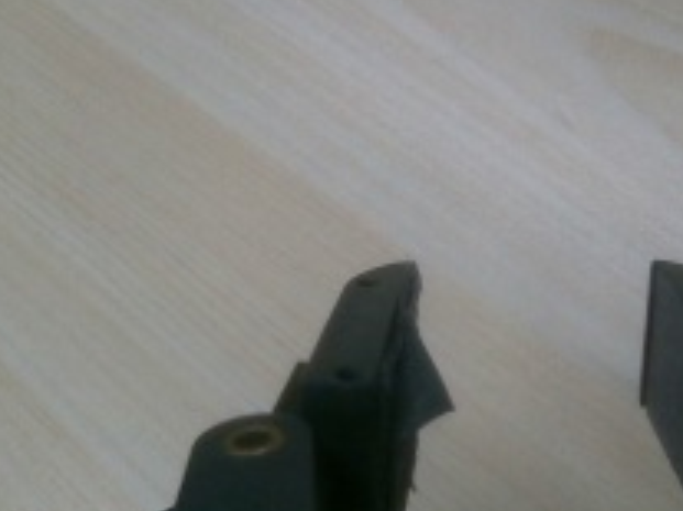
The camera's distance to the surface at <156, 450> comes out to 17.2 cm.
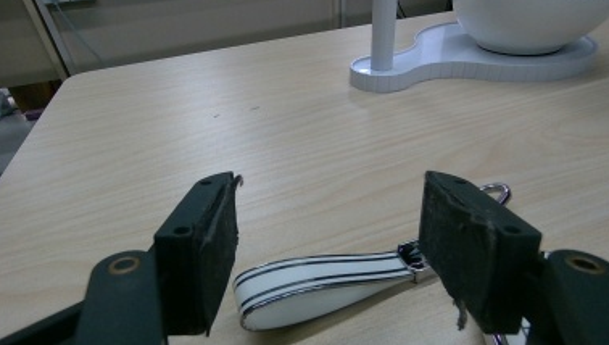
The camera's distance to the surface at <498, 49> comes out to 32.3 cm.
